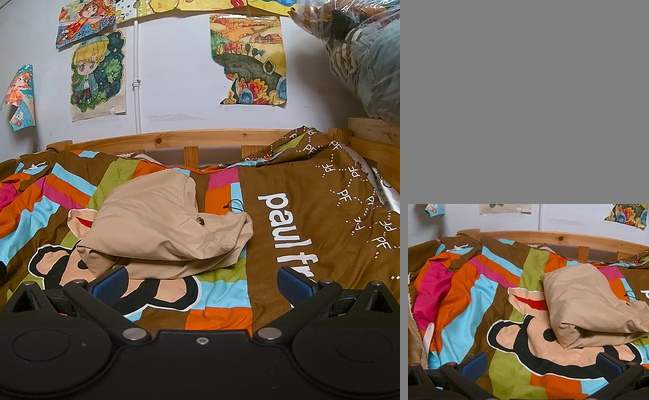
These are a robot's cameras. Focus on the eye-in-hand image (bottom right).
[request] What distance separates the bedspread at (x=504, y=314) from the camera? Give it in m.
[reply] 0.417 m.
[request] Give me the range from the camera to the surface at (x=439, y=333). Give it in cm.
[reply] Around 27.2 cm.
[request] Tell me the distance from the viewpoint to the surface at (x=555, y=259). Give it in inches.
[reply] Around 26.0 in.
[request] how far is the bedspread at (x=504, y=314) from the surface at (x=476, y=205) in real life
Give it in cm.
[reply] It's about 64.1 cm.
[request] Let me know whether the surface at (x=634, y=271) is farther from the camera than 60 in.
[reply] No.
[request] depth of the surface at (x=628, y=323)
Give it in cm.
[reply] 31.4 cm, roughly.
